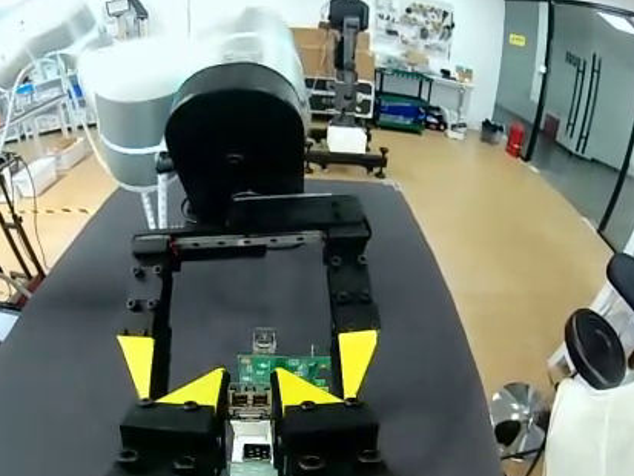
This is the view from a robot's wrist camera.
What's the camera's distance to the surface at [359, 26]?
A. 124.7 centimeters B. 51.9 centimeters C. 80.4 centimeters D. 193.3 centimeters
D
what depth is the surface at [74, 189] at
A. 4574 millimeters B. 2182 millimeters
B
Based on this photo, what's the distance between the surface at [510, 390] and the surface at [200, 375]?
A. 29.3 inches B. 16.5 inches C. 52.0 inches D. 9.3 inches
C
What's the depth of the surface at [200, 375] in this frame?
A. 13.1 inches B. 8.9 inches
A
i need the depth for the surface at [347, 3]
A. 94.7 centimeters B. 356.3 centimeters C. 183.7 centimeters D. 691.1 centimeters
C
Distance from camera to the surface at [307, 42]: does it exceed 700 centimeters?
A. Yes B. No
B
